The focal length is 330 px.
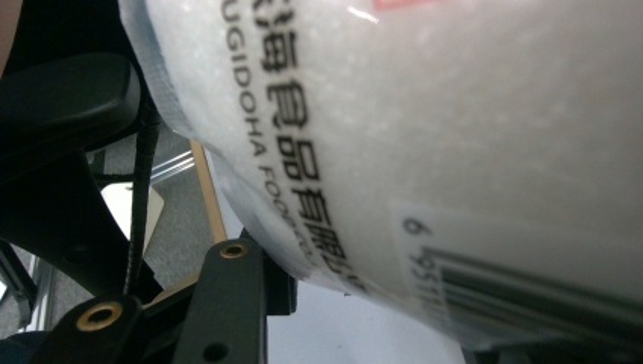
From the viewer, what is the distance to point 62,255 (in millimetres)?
282

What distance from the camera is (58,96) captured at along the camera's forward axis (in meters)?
0.200

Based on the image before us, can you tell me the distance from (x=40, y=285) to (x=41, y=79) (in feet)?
3.497

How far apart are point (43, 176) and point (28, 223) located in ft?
0.149

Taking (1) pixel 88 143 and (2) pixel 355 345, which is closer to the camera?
(2) pixel 355 345

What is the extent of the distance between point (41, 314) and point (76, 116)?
42.28 inches

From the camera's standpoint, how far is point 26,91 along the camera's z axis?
20.2cm

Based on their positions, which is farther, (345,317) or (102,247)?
(102,247)

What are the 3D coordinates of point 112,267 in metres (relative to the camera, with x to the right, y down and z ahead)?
(-0.200, 0.083, 0.315)

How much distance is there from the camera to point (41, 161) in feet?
0.636

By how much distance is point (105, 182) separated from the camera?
1.165m

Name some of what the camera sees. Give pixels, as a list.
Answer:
- barcode (522, 301)

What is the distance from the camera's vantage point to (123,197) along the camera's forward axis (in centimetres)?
108.5

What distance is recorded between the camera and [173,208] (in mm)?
1103

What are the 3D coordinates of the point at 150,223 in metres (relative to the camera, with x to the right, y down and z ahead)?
(-0.550, 0.136, 1.063)

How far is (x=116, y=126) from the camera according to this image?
19.9cm
